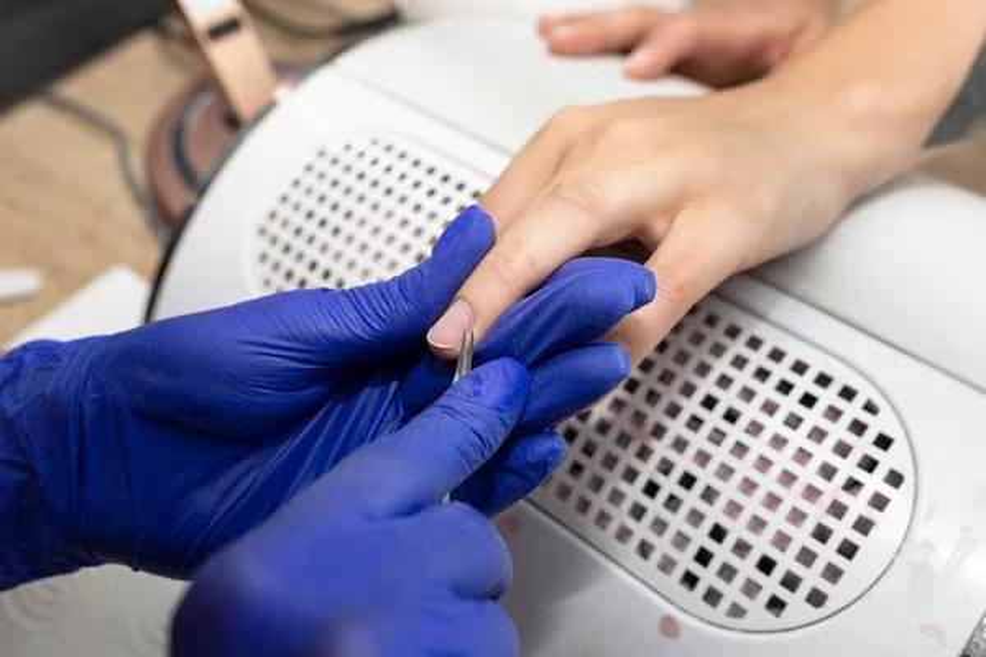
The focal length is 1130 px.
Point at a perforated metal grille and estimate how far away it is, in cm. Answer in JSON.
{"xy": [666, 445], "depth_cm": 32.9}
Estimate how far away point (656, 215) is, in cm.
33.7
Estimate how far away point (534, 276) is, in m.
0.316
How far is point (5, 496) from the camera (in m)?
0.345
